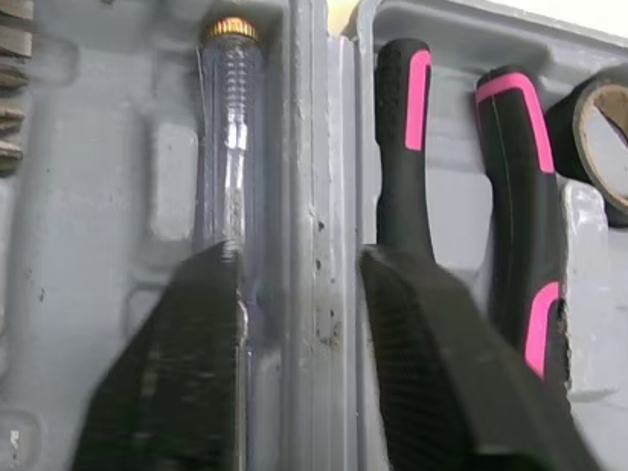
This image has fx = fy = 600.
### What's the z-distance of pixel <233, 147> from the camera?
It's 127 mm away.

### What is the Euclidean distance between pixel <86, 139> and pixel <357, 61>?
~63 mm

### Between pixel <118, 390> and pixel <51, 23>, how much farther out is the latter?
Looks like 54 mm.

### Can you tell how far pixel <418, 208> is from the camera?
I'd say 137 mm.

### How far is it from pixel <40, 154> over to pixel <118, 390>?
Roughly 66 mm.

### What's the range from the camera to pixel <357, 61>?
The camera is 137 mm from pixel <357, 61>.

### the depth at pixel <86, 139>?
Maybe 117 mm.

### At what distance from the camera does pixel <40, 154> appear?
It's 113 mm away.

